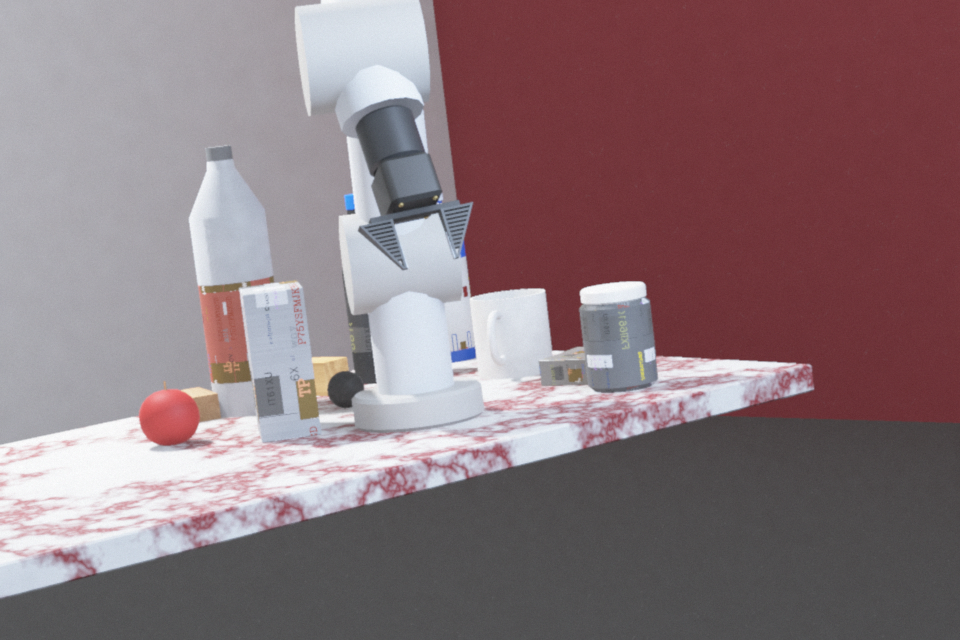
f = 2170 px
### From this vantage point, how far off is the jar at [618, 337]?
2.33 m, roughly.

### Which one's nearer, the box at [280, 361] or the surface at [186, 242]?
The nearer one is the box at [280, 361].

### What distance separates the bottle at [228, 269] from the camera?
The bottle at [228, 269] sits about 2.48 m away.

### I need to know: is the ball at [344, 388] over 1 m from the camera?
yes

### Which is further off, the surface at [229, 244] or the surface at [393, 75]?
The surface at [229, 244] sits farther back.

